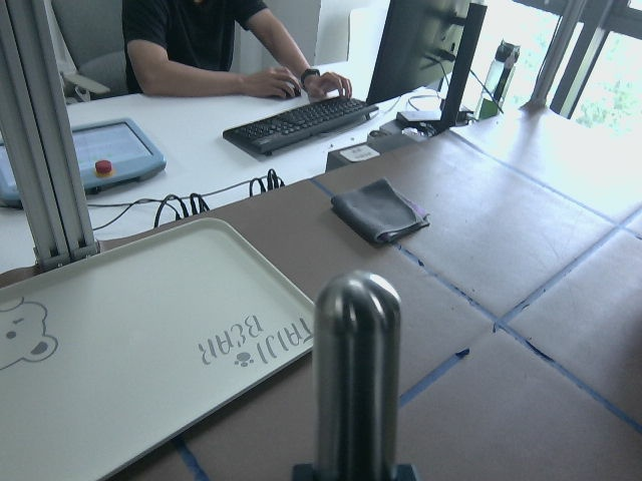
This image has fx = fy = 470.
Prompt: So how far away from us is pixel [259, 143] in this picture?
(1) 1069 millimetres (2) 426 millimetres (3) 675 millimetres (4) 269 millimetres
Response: (1) 1069 millimetres

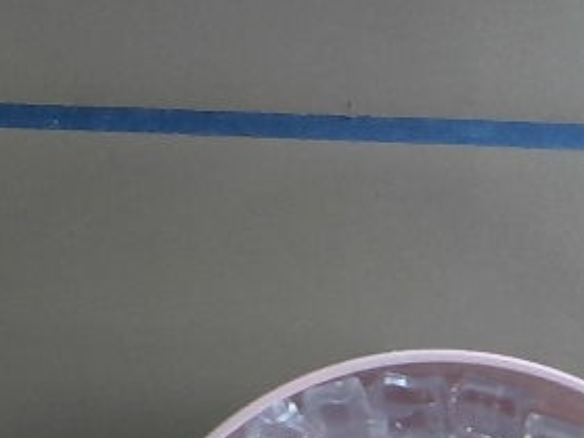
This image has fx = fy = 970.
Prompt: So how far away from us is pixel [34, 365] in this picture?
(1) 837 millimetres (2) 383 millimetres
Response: (2) 383 millimetres

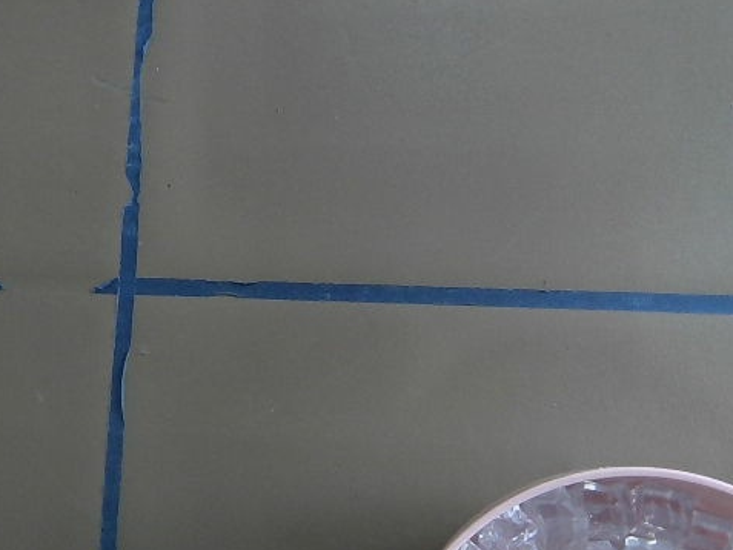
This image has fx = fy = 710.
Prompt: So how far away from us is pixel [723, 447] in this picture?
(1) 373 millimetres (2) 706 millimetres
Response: (1) 373 millimetres

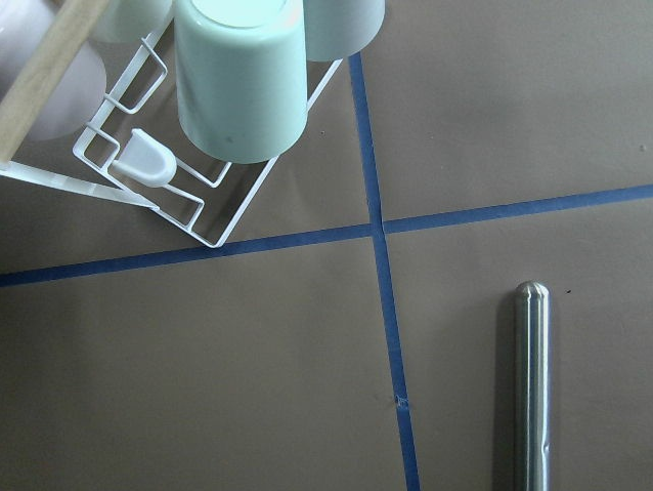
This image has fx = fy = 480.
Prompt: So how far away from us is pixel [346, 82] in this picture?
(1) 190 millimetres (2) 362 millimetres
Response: (2) 362 millimetres

